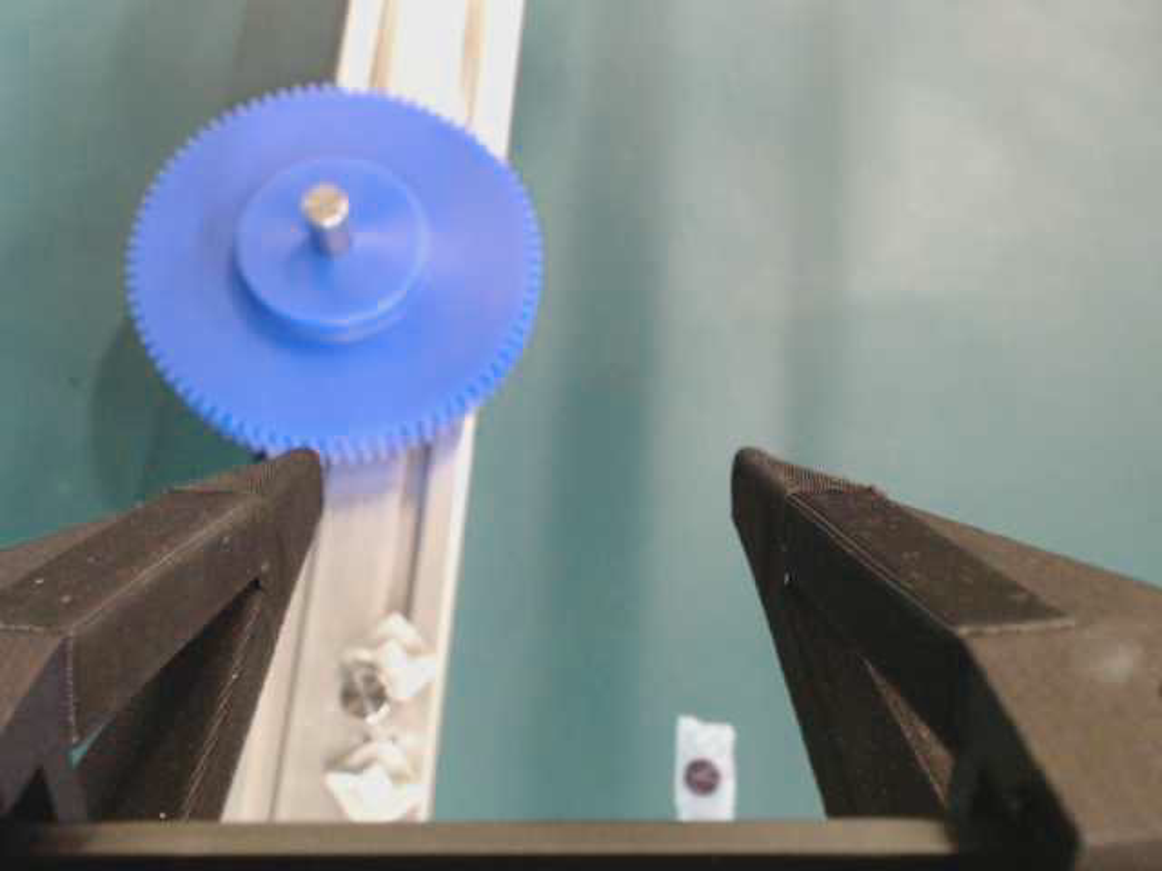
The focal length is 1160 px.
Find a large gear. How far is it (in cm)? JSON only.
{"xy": [353, 352], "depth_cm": 34.3}
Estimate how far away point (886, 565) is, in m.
0.11
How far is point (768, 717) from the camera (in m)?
0.37
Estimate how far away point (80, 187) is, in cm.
41.4
